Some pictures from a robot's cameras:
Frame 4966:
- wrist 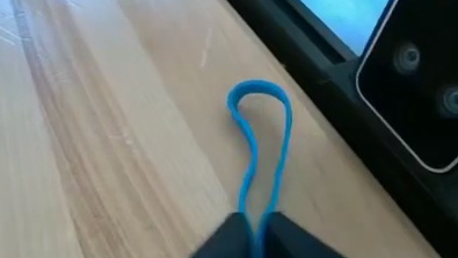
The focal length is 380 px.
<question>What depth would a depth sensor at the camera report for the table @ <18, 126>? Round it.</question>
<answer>Depth: 0.13 m.</answer>
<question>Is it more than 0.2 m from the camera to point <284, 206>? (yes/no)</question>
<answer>no</answer>
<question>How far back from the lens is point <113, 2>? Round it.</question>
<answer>Its depth is about 0.17 m.</answer>
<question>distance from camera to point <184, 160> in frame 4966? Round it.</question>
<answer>Around 0.12 m.</answer>
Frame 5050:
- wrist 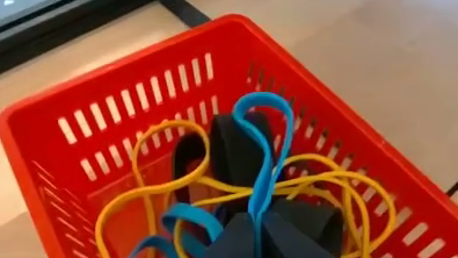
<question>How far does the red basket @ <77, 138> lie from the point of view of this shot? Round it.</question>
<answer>0.16 m, roughly.</answer>
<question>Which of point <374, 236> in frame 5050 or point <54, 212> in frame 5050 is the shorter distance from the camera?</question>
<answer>Point <54, 212> in frame 5050 is the nearer one.</answer>
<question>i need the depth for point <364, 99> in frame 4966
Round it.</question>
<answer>It's 0.12 m away.</answer>
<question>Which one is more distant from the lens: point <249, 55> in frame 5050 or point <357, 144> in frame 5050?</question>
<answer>That's point <249, 55> in frame 5050.</answer>
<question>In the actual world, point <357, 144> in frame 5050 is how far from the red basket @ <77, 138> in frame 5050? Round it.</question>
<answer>The distance is about 0.11 m.</answer>
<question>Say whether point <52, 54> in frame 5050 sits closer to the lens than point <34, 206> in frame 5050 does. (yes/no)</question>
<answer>no</answer>
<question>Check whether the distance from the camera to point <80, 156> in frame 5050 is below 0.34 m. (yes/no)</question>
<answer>yes</answer>
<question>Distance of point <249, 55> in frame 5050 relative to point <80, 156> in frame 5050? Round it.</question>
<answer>Roughly 0.09 m in a straight line.</answer>
